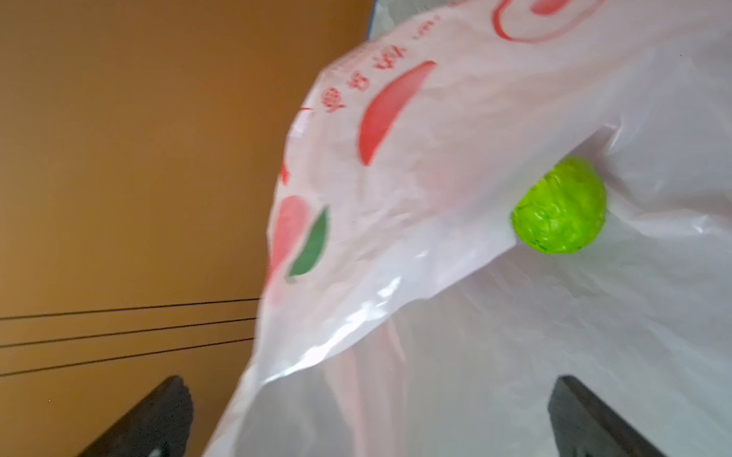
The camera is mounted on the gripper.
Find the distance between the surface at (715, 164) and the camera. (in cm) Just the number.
21.3
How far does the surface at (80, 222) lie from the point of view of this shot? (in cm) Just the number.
45.4
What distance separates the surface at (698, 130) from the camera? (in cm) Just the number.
21.9
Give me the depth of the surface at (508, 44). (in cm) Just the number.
14.6
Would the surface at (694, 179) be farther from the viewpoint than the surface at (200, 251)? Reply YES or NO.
NO
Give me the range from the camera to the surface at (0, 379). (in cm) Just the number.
47.2
